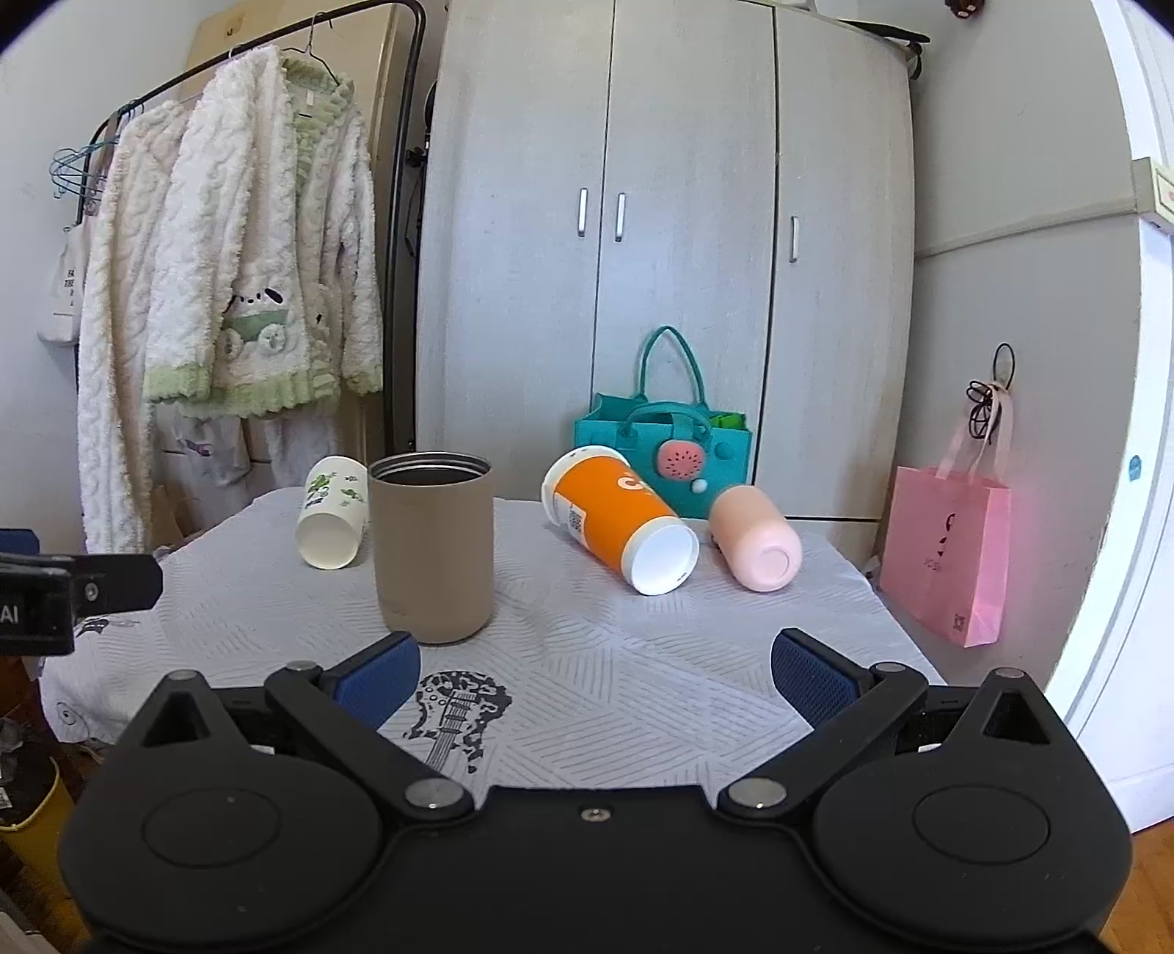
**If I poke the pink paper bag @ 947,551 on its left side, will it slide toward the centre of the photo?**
no

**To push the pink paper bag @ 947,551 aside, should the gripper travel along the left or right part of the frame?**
right

